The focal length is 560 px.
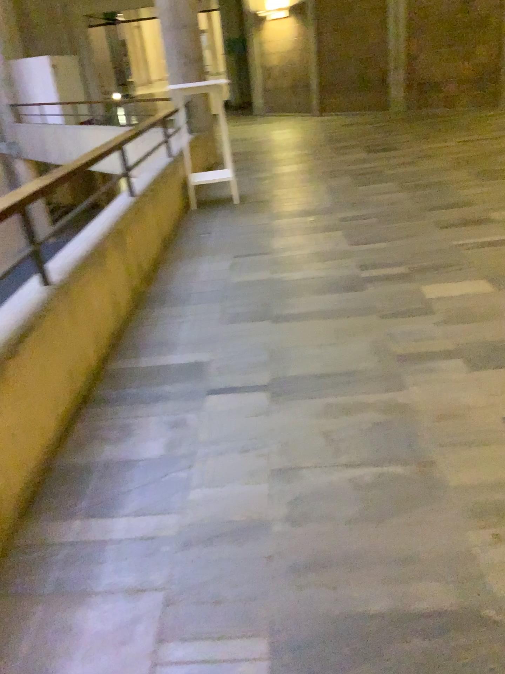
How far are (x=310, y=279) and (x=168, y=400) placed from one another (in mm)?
1541

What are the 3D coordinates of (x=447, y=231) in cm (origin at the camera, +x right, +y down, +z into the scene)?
(152, -76, 433)

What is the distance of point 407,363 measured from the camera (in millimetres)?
2646

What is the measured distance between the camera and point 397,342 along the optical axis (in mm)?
2838

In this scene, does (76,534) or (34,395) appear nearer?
(76,534)

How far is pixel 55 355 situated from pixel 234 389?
816 millimetres

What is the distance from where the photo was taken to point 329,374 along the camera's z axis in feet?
8.68

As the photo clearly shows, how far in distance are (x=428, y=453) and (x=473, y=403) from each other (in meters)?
0.37

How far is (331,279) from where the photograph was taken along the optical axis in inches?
146

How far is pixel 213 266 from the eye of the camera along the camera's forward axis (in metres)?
4.21

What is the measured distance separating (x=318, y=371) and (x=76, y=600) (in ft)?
4.76

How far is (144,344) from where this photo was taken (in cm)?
313

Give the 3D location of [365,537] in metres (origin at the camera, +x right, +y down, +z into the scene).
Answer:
(0.36, 0.65, 1.76)

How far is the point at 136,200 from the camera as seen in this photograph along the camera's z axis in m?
4.07

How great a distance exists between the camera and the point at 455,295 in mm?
3256

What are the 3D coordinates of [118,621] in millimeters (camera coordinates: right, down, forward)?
(-377, 826, 1584)

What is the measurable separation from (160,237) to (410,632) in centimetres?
361

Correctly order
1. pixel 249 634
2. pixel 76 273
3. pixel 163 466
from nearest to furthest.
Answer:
pixel 249 634 → pixel 163 466 → pixel 76 273

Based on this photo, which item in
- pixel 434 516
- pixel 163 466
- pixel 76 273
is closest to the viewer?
pixel 434 516

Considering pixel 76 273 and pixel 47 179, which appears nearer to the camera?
pixel 47 179

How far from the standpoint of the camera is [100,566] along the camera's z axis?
1766 mm

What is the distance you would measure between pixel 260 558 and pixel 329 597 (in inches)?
9.8
